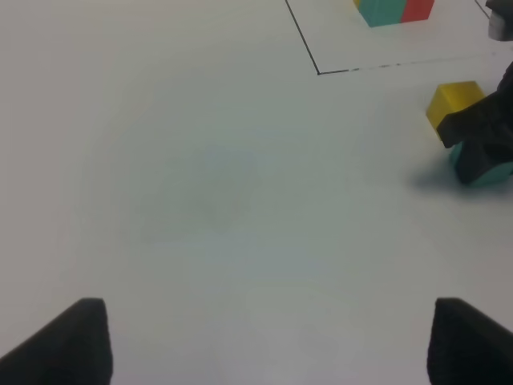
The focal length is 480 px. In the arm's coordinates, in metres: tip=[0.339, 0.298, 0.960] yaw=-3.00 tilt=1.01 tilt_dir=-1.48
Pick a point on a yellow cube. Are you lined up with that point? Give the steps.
Yellow cube: at (454, 96)
Where the gripper would land if lowered vertically: below the image
Gap right in the image ≈ 0.199 m
Gap up in the image ≈ 0.297 m
Image right, in the arm's axes = (cos(yaw), sin(yaw)) = (cos(-3.00), sin(-3.00)) = (-0.990, -0.141)
Image up, in the arm's axes = (-sin(yaw), cos(yaw)) = (0.141, -0.990)
Move = gap right × image right + gap up × image up = 0.199 × (-0.990, -0.141) + 0.297 × (0.141, -0.990) = (-0.155, -0.322) m
New position = tip + move = (0.339, 0.298) + (-0.155, -0.322) = (0.184, -0.024) m
Distance to move = √((-0.155)² + (-0.322)²) = 0.357 m
Lined up (within 0.02 m)? 0.357 ≥ 0.02, so no
